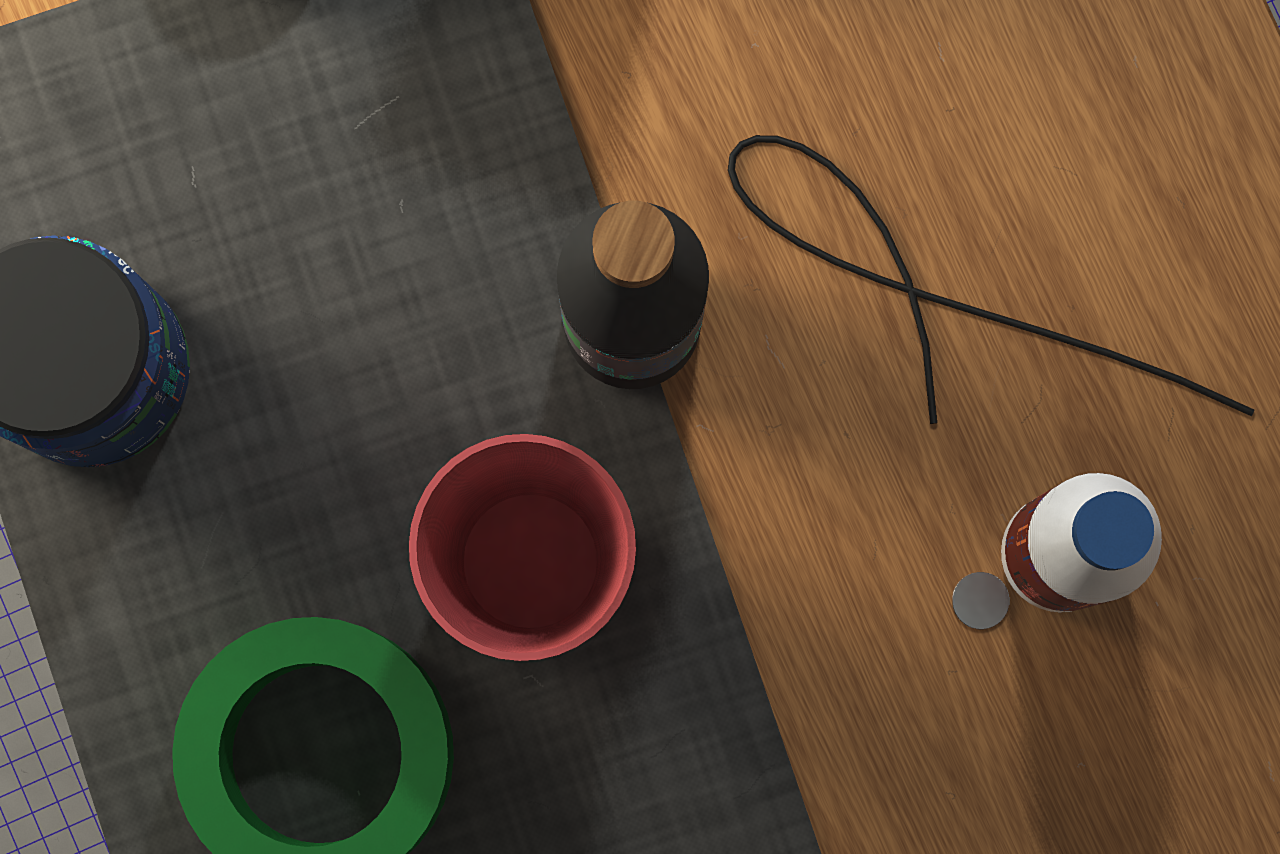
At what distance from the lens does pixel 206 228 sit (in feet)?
4.674

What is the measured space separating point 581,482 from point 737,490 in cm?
9.9

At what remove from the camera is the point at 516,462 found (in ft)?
4.406

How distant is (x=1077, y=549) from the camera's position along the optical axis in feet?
4.156

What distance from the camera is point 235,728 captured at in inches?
55.11

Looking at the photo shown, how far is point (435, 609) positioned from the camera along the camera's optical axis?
1.298 m

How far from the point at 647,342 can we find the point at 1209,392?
28.4cm

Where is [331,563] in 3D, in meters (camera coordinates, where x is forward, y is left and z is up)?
(1.411, 0.133, -0.059)

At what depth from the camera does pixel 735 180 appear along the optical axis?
4.682 feet

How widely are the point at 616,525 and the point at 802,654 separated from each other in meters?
0.129

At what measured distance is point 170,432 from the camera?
4.647ft

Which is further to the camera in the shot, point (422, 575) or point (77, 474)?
point (77, 474)

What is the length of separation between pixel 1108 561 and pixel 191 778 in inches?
15.38

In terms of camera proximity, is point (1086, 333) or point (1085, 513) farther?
point (1086, 333)

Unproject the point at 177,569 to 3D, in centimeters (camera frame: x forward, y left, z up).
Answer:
(141.1, 20.0, -6.2)

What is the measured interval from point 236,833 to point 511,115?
0.333m

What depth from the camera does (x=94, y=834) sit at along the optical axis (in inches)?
88.75

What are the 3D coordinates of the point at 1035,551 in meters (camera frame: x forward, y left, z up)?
(1.304, -0.158, -0.050)

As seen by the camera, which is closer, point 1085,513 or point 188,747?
point 1085,513

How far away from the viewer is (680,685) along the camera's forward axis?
4.616ft

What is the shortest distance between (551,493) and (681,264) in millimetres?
181
